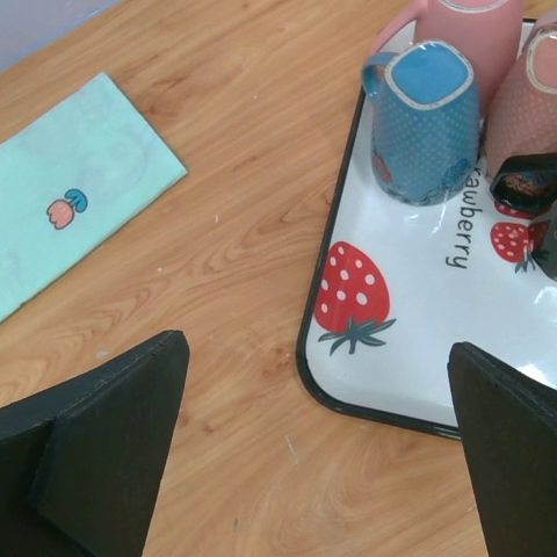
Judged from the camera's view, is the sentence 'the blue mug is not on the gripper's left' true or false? true
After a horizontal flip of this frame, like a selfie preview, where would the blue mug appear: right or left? left
